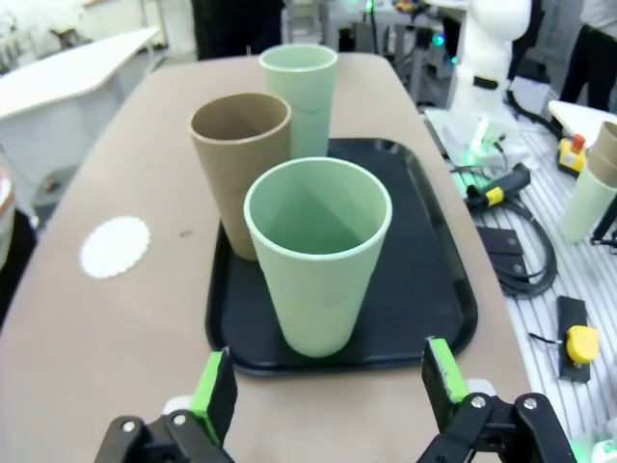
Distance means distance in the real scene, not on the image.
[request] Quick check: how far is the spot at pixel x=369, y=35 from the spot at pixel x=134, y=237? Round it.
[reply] roughly 213 cm
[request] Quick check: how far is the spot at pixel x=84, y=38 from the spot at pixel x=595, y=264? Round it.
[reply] roughly 480 cm
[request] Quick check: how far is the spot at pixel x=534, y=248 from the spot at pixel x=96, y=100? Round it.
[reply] roughly 142 cm
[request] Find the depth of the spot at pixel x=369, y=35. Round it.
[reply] roughly 197 cm
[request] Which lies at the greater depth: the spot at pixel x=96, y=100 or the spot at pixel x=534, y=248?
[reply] the spot at pixel x=96, y=100
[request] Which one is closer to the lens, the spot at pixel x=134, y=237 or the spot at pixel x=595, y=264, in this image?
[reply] the spot at pixel x=134, y=237
